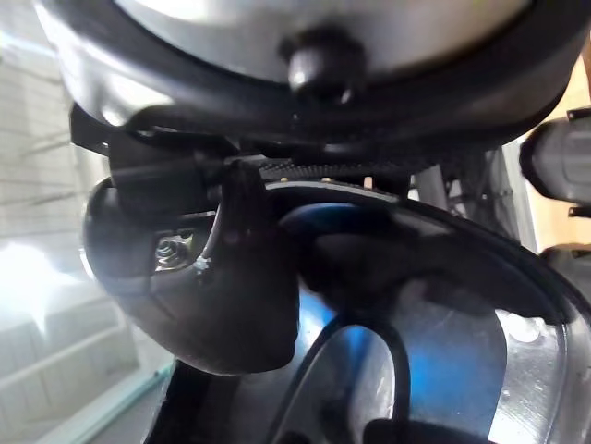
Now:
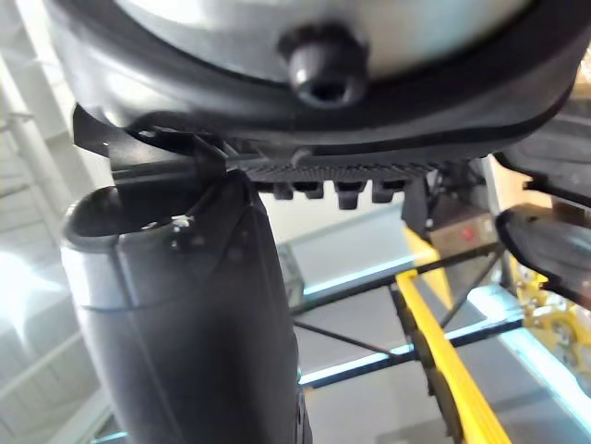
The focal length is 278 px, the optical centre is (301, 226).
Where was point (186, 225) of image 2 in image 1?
moved
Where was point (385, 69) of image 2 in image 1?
on the gripper
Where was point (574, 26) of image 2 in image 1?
on the gripper
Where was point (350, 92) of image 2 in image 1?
on the gripper
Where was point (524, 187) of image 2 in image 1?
[570, 213]
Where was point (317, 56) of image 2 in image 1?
moved
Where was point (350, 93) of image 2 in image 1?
on the gripper
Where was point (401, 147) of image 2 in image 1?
on the gripper
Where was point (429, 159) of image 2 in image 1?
on the gripper
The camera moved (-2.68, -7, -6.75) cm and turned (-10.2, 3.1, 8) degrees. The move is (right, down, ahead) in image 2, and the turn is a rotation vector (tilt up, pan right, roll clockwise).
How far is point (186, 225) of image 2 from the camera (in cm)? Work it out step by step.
Match in image 1: it moved, so can't triangulate
Depth ≈ 5.6 cm
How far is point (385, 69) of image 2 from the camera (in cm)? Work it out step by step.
Match in image 1: it moves with the camera, so can't triangulate
Depth ≈ 4.9 cm
